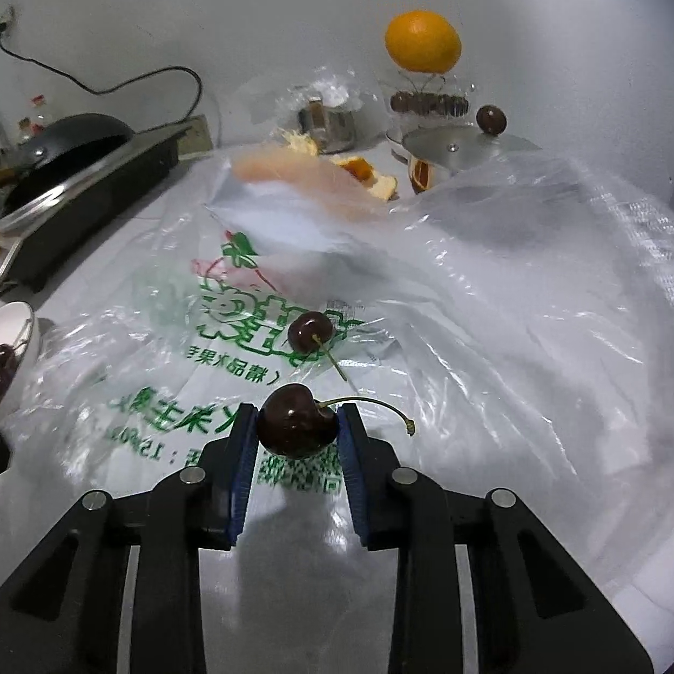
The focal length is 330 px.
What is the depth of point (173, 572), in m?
0.048
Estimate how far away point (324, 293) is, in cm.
18.1
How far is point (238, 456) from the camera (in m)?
0.089
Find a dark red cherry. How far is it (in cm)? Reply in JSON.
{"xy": [296, 423], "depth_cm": 10.8}
